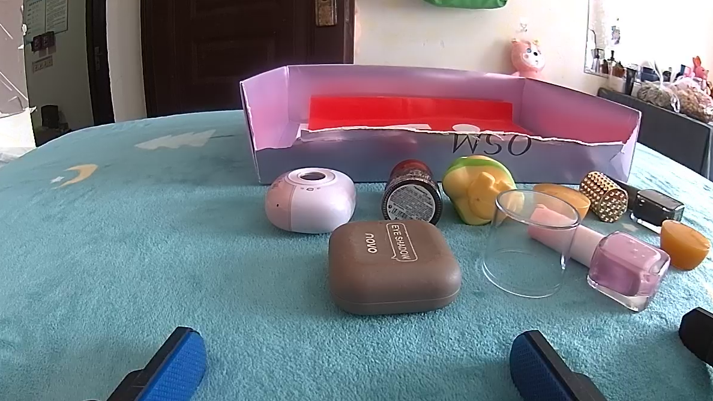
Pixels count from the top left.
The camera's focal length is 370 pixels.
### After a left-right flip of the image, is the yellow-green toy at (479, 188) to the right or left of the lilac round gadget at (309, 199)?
Left.

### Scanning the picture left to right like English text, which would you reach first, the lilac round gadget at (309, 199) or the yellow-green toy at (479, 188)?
The lilac round gadget.

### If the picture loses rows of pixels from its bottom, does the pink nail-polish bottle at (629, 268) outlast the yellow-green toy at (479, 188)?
No.

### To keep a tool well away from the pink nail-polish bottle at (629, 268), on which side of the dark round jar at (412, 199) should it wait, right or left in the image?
Left.

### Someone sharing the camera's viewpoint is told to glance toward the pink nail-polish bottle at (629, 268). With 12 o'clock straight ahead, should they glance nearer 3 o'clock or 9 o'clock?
3 o'clock.

